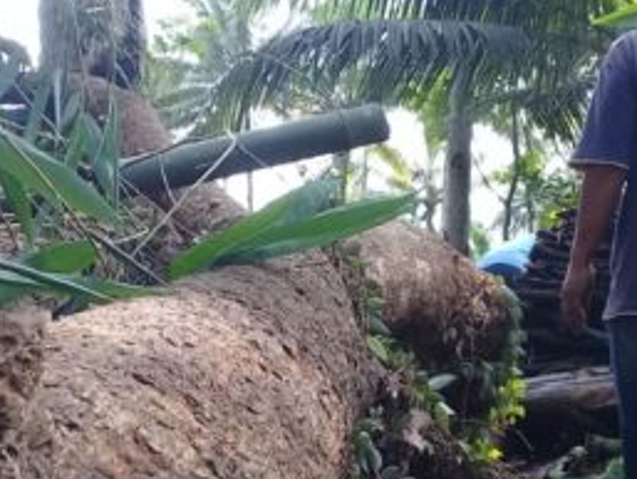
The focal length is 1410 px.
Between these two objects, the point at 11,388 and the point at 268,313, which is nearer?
the point at 11,388

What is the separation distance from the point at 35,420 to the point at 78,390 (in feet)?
0.46

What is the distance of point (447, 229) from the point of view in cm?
1589

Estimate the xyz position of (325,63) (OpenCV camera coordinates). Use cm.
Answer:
(6, -147, 1194)

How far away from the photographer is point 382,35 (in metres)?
11.9

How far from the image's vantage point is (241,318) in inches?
69.8

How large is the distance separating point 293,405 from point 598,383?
3.52 metres

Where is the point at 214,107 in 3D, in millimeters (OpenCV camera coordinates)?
(-822, -1035, 11262)

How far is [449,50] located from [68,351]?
35.3ft

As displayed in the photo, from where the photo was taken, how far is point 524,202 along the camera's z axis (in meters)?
15.7

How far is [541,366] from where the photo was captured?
5.69 meters

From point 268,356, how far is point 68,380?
0.53 meters

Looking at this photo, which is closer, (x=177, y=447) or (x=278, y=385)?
(x=177, y=447)

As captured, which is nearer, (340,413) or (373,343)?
(340,413)

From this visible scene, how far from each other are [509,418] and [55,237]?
1.72m

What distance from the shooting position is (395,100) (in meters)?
12.8

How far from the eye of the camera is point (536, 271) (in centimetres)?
618

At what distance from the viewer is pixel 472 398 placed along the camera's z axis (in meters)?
3.31

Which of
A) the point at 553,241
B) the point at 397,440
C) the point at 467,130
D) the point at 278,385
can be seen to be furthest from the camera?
the point at 467,130

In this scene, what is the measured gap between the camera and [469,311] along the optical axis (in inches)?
129

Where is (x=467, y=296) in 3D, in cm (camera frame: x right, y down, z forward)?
(35, 13, 327)

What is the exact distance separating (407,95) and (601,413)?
808cm

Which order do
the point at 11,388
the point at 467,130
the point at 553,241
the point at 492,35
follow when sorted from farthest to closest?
the point at 467,130, the point at 492,35, the point at 553,241, the point at 11,388
